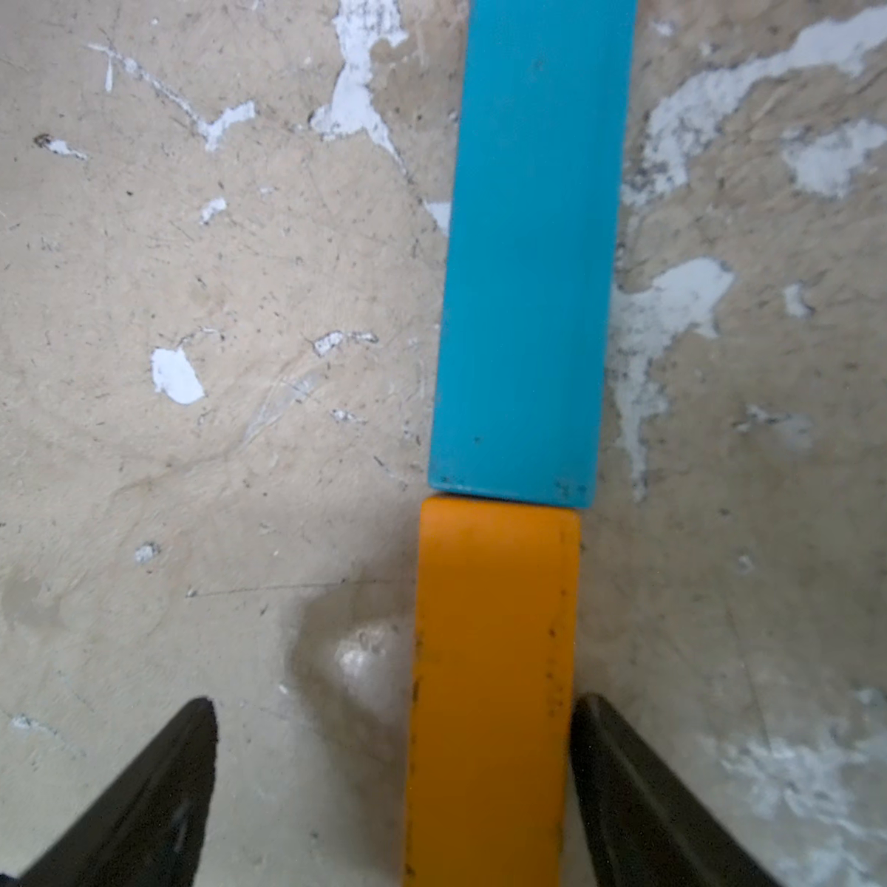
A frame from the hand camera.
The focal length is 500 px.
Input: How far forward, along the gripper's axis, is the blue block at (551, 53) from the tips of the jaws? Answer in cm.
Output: 4.6 centimeters
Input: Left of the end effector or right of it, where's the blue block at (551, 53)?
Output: right
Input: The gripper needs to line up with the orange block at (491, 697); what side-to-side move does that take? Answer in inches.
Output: 0.7 inches to the right
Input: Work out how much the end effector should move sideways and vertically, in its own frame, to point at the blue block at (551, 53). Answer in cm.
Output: 2.8 centimeters to the right; 10.6 centimeters up
